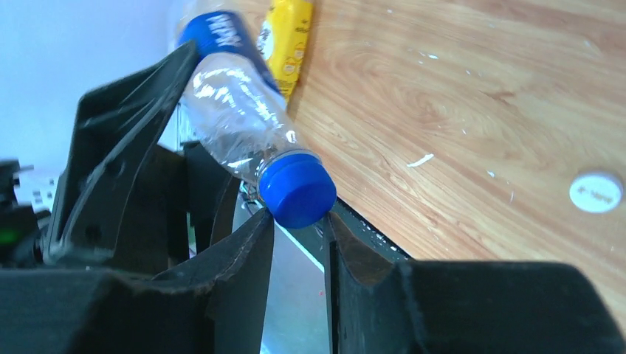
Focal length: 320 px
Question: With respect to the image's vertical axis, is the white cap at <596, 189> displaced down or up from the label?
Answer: down

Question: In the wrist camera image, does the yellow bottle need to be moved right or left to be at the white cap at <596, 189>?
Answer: right

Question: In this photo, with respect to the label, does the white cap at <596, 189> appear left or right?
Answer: right

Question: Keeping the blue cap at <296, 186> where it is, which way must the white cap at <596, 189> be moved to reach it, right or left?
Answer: left

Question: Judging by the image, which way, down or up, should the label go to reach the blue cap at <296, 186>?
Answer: down

